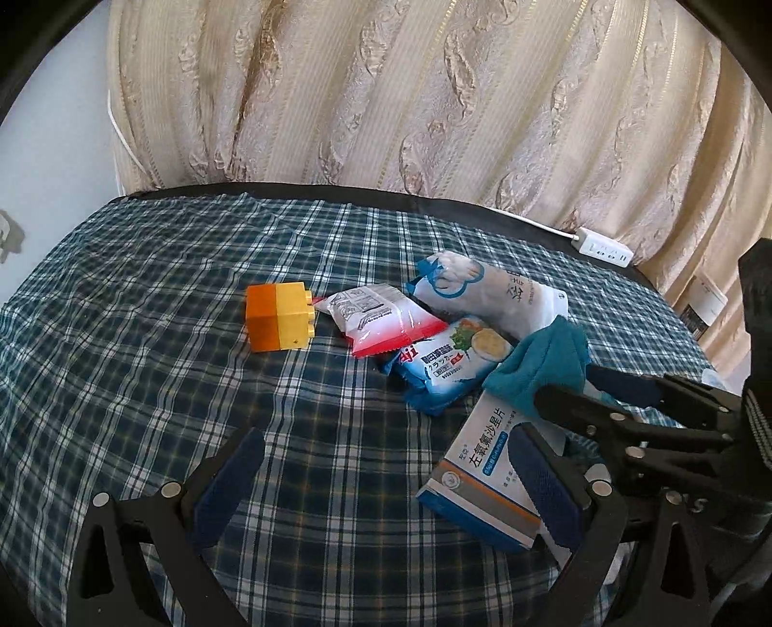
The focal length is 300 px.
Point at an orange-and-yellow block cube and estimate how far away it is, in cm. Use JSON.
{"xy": [280, 310], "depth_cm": 17.0}
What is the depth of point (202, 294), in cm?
21.0
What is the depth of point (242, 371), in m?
0.169
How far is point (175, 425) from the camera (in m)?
0.133
